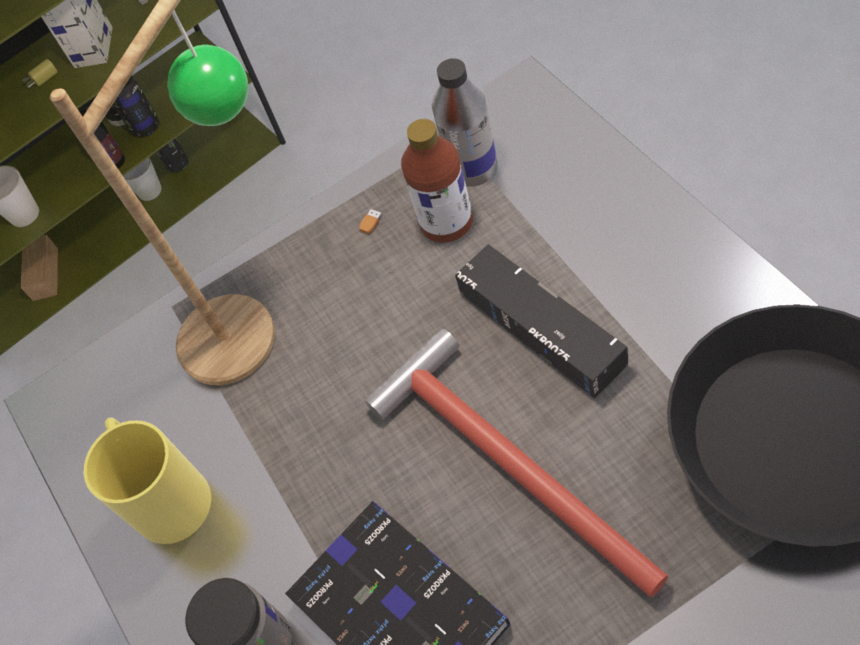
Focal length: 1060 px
Q1. Would the plug at (369, 222) be farther from the viewpoint than the hammer at (510, 458)?
A. Yes B. No
A1. A

Q2. How much distance separates the camera from the bottle at (464, 122)?
A. 1.121 m B. 0.743 m
A2. A

Q3. distance from camera to the ball at (207, 86)?
A. 0.910 m B. 0.575 m C. 0.364 m
A3. A

Q4. Camera-wise, the spot at pixel (785, 349) or the spot at pixel (851, 310), which is closer?
A. the spot at pixel (851, 310) B. the spot at pixel (785, 349)
A4. B

Q5. Estimate depth: the spot at pixel (328, 595).
A. 0.484 m B. 1.961 m C. 0.974 m D. 0.240 m
A5. C

